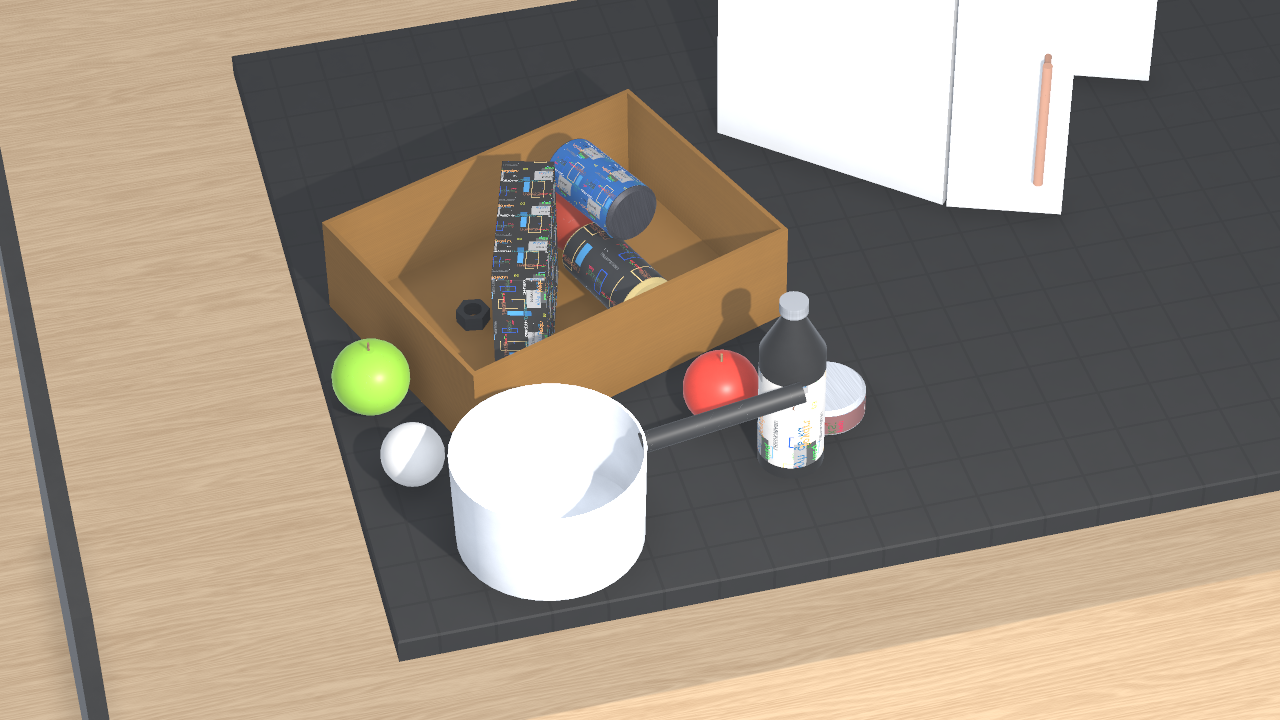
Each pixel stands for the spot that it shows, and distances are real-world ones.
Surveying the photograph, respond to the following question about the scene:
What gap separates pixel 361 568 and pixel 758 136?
91.9 centimetres

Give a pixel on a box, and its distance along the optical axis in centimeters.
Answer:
[524,257], 366.9 centimeters

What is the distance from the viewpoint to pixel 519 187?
3.754 meters

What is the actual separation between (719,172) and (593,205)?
15.5cm

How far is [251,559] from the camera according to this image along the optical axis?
462.8 cm

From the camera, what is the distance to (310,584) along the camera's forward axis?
4.593 m

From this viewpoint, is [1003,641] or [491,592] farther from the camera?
[1003,641]

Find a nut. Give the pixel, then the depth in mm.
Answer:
(472, 314), 3848 mm

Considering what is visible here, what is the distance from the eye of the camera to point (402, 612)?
11.553 ft

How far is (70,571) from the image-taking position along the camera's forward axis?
11.122 ft

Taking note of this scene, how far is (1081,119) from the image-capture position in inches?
161.18

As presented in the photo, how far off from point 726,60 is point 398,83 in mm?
413

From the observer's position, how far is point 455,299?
3.867 meters

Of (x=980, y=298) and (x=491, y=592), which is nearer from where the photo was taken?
(x=491, y=592)

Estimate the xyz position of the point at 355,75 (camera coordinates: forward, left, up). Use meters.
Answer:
(4.171, 0.337, 0.337)

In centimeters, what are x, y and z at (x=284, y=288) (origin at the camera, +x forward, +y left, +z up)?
(502.9, 50.7, 10.2)

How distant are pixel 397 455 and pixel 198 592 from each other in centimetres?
104.7

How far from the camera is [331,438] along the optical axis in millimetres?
4797

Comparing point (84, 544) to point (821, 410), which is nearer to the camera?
point (821, 410)
